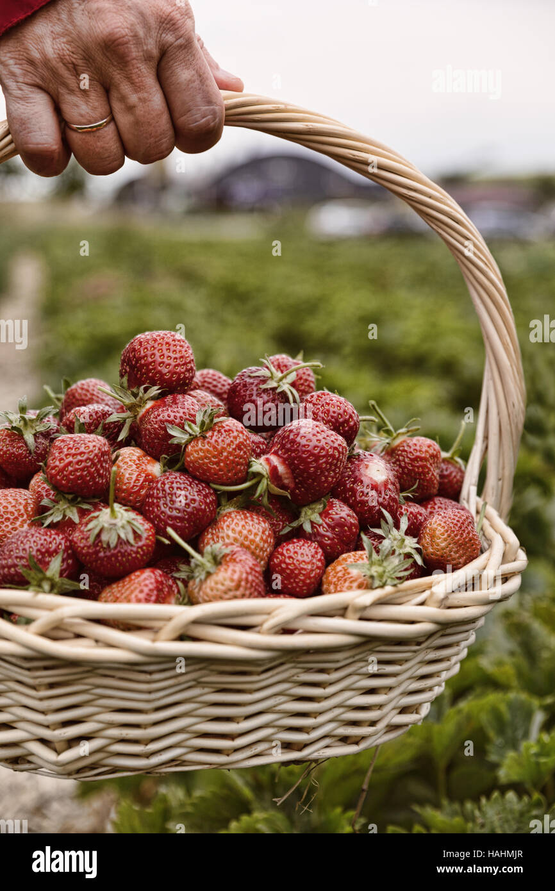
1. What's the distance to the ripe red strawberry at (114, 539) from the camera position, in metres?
0.475m
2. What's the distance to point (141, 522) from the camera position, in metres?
0.487m
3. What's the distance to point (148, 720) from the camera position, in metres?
0.447m
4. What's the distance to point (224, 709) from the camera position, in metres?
0.451m
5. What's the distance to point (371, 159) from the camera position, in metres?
0.515m
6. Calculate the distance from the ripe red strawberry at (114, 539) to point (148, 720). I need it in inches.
3.0in
